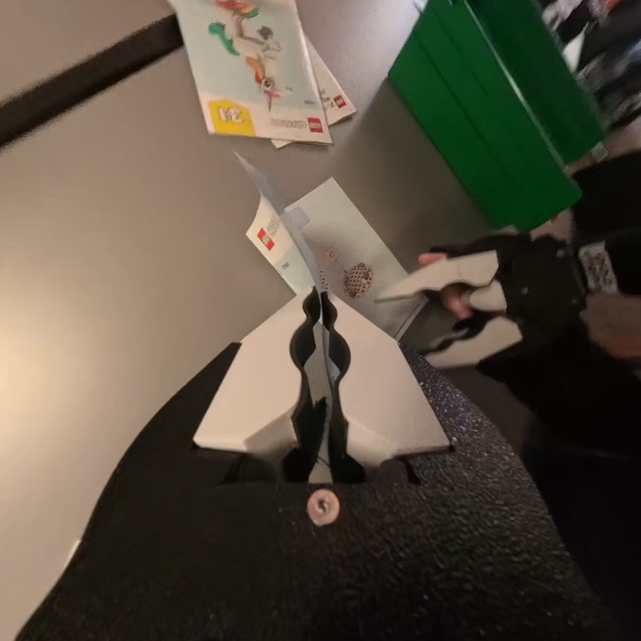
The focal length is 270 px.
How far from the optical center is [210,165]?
22.8cm

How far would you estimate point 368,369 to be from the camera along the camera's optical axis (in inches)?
3.35

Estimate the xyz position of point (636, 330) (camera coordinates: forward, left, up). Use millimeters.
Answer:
(556, -652, -21)

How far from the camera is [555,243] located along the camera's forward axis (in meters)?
0.215

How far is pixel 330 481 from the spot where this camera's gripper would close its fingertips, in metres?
0.166

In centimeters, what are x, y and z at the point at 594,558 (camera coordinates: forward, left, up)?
(26.7, -27.2, -23.6)

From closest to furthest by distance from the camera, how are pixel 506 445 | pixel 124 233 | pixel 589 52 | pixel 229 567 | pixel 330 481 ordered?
pixel 229 567
pixel 506 445
pixel 124 233
pixel 330 481
pixel 589 52

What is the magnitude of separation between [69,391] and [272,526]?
0.186 metres

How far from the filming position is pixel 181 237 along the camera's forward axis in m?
0.208

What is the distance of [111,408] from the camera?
0.172 metres

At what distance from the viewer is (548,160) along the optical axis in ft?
1.001

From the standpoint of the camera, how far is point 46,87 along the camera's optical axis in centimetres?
18.5

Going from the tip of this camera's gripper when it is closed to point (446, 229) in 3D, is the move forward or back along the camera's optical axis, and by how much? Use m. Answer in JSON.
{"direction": "forward", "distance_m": 0.205}

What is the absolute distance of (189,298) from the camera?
0.203m

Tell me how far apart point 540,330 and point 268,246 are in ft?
0.756

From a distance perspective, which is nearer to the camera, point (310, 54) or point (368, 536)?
point (368, 536)

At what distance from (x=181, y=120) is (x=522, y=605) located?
314mm

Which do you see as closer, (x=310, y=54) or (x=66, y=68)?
(x=66, y=68)

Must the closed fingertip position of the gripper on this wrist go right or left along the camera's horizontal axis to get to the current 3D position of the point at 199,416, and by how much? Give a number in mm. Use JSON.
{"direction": "left", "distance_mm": 32}

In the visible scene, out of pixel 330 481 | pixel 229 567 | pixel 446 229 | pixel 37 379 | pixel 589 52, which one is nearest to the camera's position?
pixel 229 567

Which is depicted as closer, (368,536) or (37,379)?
(368,536)

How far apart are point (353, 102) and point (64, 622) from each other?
1.386 ft

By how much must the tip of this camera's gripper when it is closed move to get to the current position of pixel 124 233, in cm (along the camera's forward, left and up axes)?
(3.9, 14.0, 4.7)

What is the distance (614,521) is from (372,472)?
387 millimetres

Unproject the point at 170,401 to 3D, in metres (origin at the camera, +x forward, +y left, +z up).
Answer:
(0.074, 0.041, -0.022)

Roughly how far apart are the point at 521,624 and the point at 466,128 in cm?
44.2

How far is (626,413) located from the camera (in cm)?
31.5
